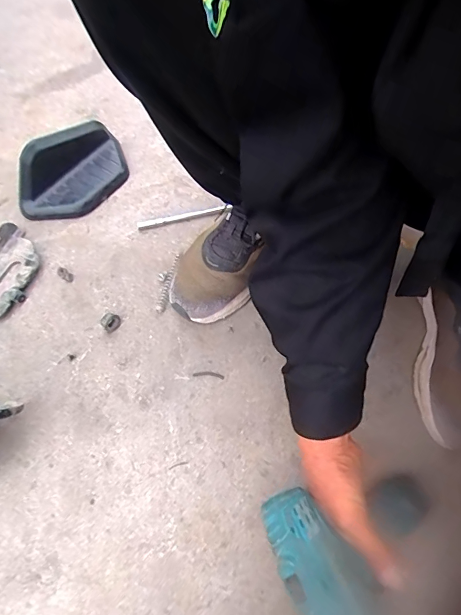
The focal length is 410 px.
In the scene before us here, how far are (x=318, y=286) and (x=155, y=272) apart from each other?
0.321 meters

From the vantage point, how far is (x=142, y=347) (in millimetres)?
559

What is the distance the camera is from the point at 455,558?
0.459m

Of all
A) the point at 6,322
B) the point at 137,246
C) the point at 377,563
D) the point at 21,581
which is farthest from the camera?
the point at 137,246

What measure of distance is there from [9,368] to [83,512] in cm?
20.9

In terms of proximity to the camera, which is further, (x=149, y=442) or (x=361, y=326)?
(x=149, y=442)

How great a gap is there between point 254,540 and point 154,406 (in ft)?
0.634

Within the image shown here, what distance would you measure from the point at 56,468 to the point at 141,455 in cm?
10.0

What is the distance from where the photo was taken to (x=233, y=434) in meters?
0.509

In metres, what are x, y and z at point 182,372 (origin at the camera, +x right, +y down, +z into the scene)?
(-0.063, 0.086, 0.544)

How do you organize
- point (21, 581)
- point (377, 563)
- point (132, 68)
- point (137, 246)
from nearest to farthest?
point (132, 68) → point (377, 563) → point (21, 581) → point (137, 246)

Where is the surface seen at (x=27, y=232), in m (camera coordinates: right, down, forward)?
(-0.312, -0.116, 0.633)

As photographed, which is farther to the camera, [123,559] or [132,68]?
[123,559]

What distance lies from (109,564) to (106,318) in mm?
285

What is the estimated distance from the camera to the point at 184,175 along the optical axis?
693 millimetres

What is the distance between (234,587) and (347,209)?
1.316ft

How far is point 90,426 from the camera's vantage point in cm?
51.2

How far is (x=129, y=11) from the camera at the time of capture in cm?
26.4

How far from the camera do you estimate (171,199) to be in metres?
0.664

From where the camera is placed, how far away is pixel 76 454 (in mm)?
497

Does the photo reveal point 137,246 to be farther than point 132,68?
Yes

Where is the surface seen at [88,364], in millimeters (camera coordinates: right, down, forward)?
(-187, 75, 547)

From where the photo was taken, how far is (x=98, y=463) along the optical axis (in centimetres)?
49.2
